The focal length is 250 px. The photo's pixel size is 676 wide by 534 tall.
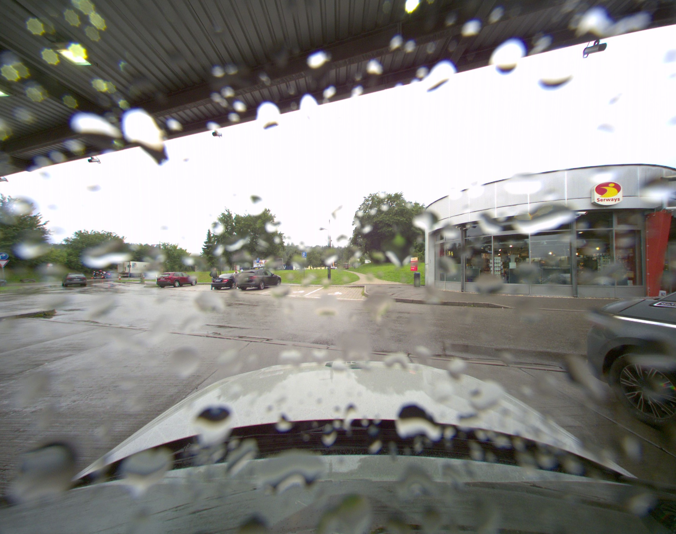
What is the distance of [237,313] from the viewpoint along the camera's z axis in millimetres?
8811

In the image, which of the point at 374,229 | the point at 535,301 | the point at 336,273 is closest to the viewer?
the point at 535,301

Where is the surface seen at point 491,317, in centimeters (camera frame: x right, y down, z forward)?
(442, 152, 752)

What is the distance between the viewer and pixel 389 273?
2800cm

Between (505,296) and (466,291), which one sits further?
(466,291)

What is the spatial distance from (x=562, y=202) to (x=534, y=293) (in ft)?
13.2

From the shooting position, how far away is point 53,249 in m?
49.7

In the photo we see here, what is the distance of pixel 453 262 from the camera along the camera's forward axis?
20.7m

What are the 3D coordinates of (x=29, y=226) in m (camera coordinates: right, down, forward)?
(-49.14, -6.01, 39.63)

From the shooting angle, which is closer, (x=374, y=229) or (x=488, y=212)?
(x=488, y=212)

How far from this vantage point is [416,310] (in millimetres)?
8722

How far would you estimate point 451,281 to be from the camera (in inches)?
581

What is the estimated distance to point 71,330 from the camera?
6.47 meters

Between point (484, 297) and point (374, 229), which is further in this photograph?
point (374, 229)

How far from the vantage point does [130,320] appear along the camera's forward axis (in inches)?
309

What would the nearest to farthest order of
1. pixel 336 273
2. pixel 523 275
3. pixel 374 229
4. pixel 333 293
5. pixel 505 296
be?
1. pixel 505 296
2. pixel 523 275
3. pixel 333 293
4. pixel 336 273
5. pixel 374 229

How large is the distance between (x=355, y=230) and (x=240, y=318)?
38.0 metres

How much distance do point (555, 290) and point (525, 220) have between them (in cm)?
330

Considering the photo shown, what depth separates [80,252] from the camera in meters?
53.7

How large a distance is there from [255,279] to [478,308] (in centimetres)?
1596

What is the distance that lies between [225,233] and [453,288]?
4887 centimetres

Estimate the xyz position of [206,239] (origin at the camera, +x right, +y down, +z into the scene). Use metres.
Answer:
(-25.45, -4.75, 47.40)

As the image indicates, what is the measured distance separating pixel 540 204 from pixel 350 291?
1083 cm
